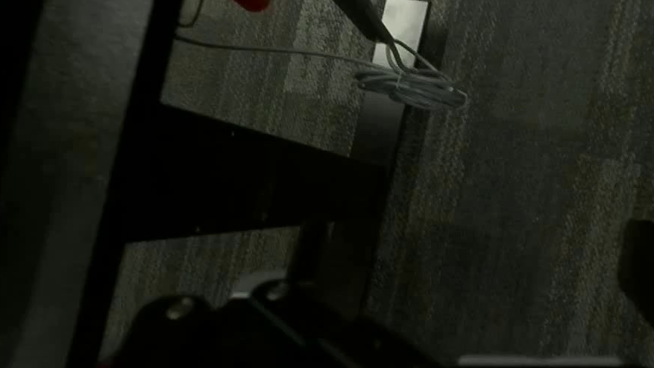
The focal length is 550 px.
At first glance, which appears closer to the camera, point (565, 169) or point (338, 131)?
point (565, 169)

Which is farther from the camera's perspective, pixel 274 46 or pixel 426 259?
pixel 274 46

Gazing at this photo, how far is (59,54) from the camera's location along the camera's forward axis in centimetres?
17.0

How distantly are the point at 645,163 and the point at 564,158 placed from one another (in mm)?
110

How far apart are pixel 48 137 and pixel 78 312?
5.2cm

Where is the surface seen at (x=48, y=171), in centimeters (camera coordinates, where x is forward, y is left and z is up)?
(17.1, 8.2, 0.4)

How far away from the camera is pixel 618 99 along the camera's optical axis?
76.5 centimetres

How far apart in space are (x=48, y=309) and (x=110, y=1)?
9.3 cm

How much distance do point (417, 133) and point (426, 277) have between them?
22.6 centimetres

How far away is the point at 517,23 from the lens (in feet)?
2.659

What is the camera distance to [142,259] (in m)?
1.034

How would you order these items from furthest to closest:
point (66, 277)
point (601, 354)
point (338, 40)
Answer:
point (338, 40) > point (601, 354) > point (66, 277)

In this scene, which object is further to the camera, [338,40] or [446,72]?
[338,40]

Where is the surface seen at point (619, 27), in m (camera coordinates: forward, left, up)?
(0.764, -0.430, 0.230)

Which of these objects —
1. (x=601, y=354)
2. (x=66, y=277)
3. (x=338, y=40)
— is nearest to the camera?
(x=66, y=277)

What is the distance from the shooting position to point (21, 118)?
0.568 ft

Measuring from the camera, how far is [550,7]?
794 mm

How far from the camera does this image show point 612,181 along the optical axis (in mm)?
769

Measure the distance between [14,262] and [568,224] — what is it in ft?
2.509

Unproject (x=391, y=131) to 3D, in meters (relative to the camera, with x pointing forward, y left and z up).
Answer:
(0.821, -0.099, 0.080)

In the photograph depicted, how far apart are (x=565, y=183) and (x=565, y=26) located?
23.6 cm

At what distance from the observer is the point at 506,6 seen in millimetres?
816

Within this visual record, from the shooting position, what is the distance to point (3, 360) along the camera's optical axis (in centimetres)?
17.5
